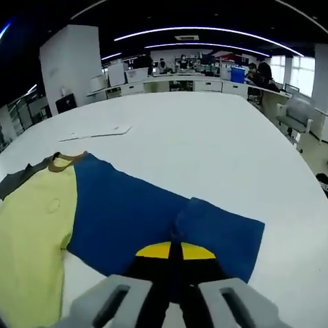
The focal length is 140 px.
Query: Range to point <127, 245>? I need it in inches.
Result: About 5.2 in
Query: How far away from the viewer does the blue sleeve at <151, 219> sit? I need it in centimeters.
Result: About 15.7 cm
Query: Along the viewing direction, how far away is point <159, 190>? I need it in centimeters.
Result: About 19.2 cm
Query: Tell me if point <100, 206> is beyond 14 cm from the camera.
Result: Yep
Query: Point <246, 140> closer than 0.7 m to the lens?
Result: Yep
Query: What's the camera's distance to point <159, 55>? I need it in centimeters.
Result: About 464.6 cm
